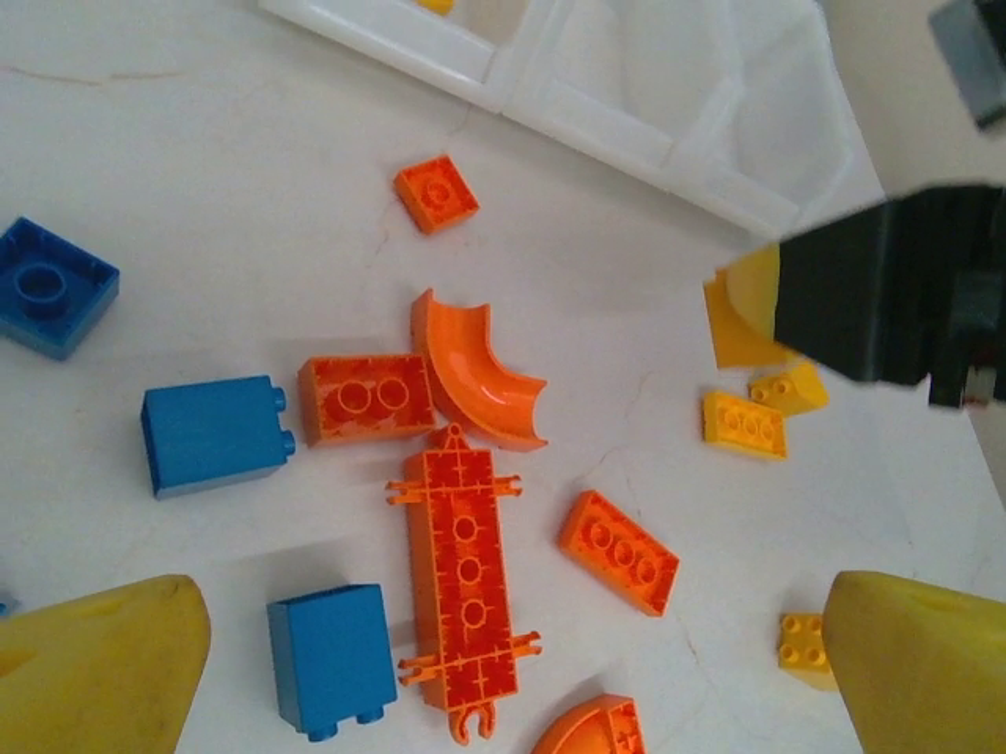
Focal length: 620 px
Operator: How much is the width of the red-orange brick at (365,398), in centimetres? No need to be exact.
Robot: The real width of the red-orange brick at (365,398) is roughly 3 centimetres.
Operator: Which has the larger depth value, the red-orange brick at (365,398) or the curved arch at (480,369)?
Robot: In this photo, of the red-orange brick at (365,398) and the curved arch at (480,369), the more distant one is the curved arch.
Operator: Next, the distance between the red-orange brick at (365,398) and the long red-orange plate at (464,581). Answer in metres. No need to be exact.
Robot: Taking depth into account, the red-orange brick at (365,398) and the long red-orange plate at (464,581) are 0.08 metres apart.
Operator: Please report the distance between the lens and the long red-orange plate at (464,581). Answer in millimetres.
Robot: The range from the camera to the long red-orange plate at (464,581) is 236 millimetres.
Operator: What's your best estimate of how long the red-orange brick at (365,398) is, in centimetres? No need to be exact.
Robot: Measured along its longest side, the red-orange brick at (365,398) is about 5 centimetres.
